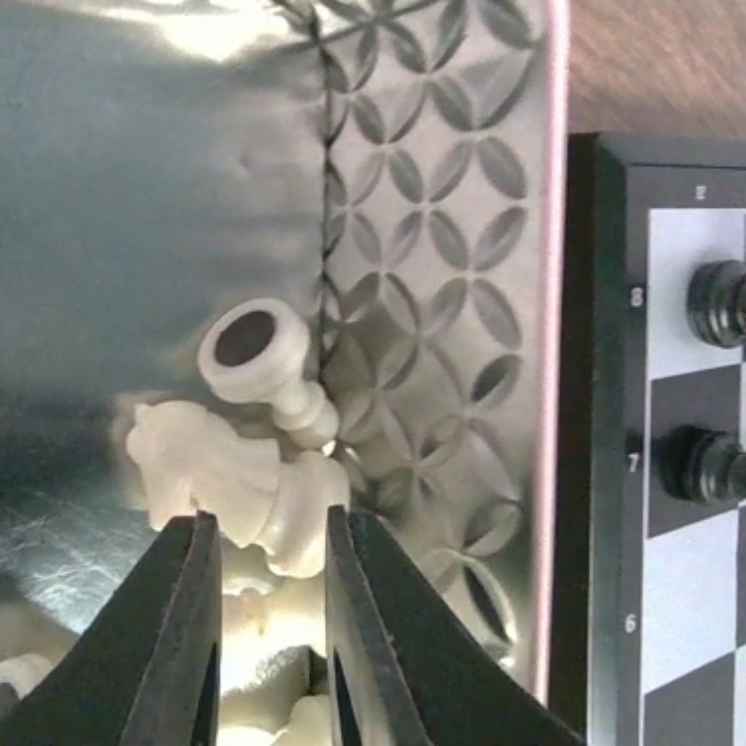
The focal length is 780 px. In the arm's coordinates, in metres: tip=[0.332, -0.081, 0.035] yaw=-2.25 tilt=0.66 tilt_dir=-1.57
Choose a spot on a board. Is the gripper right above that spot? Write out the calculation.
Board: at (713, 625)
Going straight down, the gripper lands at: (239, 536)
Offset right in the picture ~ 0.114 m
Offset up in the picture ~ -0.043 m
Picture right, in the arm's axes = (cos(yaw), sin(yaw)) = (cos(-2.25), sin(-2.25)) = (-0.628, -0.778)
Picture up, in the arm's axes = (-sin(yaw), cos(yaw)) = (0.778, -0.628)
Move = offset right * picture right + offset up * picture up = 0.114 * (-0.628, -0.778) + (-0.043) * (0.778, -0.628) = (-0.105, -0.062) m
New position = tip + move = (0.332, -0.081) + (-0.105, -0.062) = (0.227, -0.143) m
Length of the move = sqrt((-0.105)**2 + (-0.062)**2) = 0.122 m
Lined up (within 0.02 m)? 0.122 >= 0.02, so no
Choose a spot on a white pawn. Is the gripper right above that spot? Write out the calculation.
White pawn: at (254, 350)
Going straight down, the gripper lands at: (239, 536)
Offset right in the picture ~ 0.008 m
Offset up in the picture ~ 0.023 m
Picture right, in the arm's axes = (cos(yaw), sin(yaw)) = (cos(-2.25), sin(-2.25)) = (-0.628, -0.778)
Picture up, in the arm's axes = (-sin(yaw), cos(yaw)) = (0.778, -0.628)
Move = offset right * picture right + offset up * picture up = 0.008 * (-0.628, -0.778) + 0.023 * (0.778, -0.628) = (0.013, -0.021) m
New position = tip + move = (0.332, -0.081) + (0.013, -0.021) = (0.345, -0.102) m
Length of the move = sqrt(0.013**2 + (-0.021)**2) = 0.025 m
Lined up (within 0.02 m)? 0.025 >= 0.02, so no
